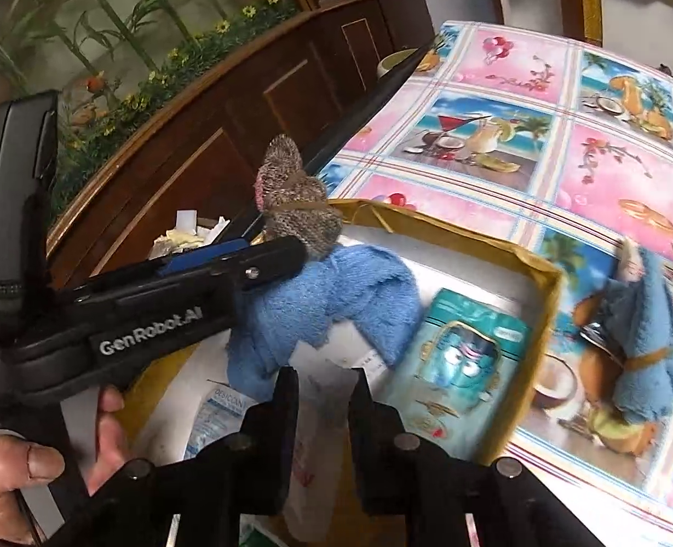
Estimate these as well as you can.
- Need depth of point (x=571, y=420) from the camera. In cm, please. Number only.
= 12.9
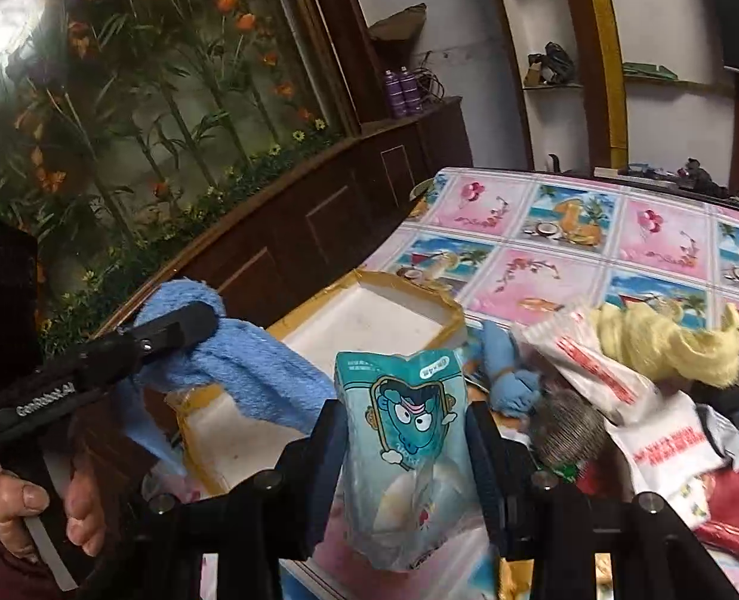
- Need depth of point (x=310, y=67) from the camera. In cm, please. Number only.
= 118.9
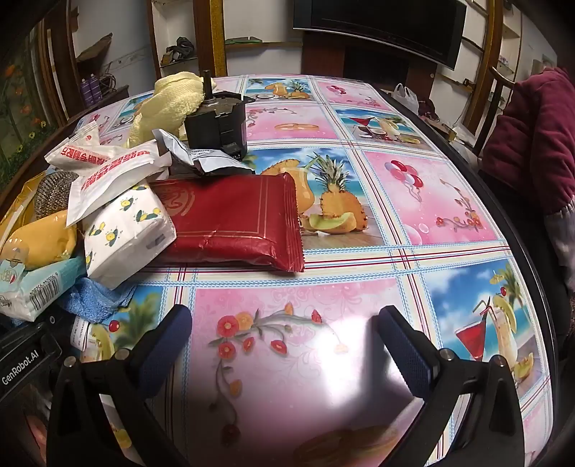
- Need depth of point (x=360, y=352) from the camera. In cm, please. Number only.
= 10.0
